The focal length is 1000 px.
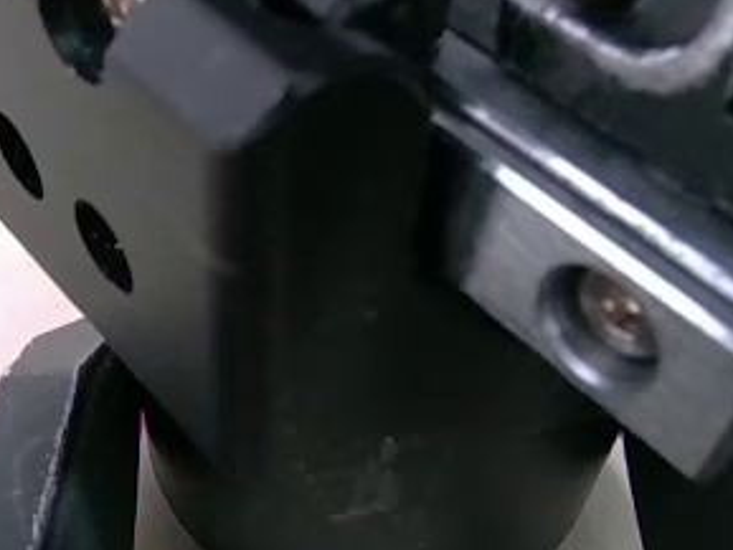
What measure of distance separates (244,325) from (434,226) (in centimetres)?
1.2

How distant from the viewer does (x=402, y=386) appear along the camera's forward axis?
61 mm

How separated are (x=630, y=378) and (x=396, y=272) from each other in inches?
0.53

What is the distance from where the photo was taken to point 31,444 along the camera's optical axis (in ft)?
0.21

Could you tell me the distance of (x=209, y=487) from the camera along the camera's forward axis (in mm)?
77

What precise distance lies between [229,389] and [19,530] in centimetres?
1.7

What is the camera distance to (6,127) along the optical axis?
0.06 metres

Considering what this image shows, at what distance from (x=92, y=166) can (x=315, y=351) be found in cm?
1.7

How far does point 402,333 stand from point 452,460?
15 mm

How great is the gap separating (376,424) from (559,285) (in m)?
0.02

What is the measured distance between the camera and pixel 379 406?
0.06 metres

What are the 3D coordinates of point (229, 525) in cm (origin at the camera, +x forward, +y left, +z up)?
(7.9, 1.1, -2.0)

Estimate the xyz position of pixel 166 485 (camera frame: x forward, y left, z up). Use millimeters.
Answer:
(90, 18, -19)

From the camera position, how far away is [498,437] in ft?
0.23

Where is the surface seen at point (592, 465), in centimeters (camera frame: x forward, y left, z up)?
(8.1, -1.8, -1.5)

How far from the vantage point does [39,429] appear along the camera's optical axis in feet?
0.22

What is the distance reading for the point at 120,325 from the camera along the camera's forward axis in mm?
60

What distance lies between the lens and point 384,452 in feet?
0.22
